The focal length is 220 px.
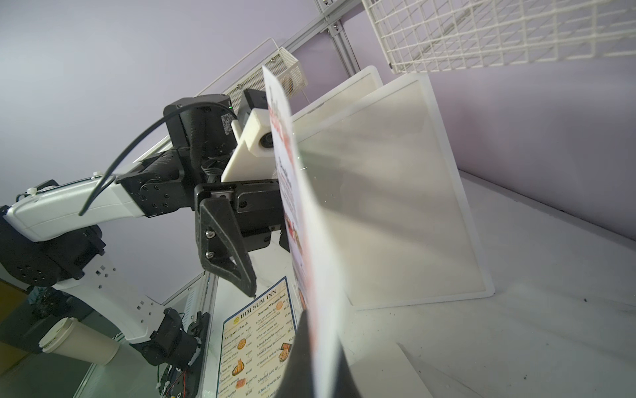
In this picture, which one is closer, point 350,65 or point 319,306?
point 319,306

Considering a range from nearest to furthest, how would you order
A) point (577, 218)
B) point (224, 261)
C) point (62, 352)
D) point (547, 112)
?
1. point (224, 261)
2. point (547, 112)
3. point (577, 218)
4. point (62, 352)

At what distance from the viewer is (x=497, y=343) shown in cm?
28.2

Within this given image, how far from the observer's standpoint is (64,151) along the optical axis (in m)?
0.588

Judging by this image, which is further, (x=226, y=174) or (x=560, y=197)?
(x=560, y=197)

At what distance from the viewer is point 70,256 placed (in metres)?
0.357

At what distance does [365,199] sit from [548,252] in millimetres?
267

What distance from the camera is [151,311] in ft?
1.552

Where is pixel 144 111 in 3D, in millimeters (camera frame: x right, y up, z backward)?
(-455, 208, -598)

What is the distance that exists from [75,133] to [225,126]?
2.049 ft

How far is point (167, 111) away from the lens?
0.792ft

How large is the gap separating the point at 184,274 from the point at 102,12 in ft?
2.422

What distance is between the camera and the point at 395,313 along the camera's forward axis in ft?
1.220

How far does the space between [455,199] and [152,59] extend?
2.373 feet

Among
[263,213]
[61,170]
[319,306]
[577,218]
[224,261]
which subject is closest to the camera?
[319,306]

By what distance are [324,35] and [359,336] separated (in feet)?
2.293

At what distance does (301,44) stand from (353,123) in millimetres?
457

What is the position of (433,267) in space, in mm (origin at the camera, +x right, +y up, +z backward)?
(175, -100, -329)

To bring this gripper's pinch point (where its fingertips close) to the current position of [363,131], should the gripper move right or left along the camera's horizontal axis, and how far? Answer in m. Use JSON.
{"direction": "right", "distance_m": 0.063}

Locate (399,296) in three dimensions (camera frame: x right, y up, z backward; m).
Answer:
(0.142, -0.156, -0.369)

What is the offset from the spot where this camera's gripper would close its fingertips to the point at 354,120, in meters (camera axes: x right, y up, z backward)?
(0.052, 0.139, -0.191)

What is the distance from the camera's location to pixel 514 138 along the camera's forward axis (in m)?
0.359

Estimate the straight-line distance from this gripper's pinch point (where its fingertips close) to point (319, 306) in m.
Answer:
0.018

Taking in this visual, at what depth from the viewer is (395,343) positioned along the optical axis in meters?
0.343

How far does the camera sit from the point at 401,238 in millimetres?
327

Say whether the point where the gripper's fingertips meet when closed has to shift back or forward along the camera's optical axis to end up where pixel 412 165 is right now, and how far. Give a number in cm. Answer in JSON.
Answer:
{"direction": "forward", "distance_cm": 18.8}

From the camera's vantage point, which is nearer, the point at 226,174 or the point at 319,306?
the point at 319,306
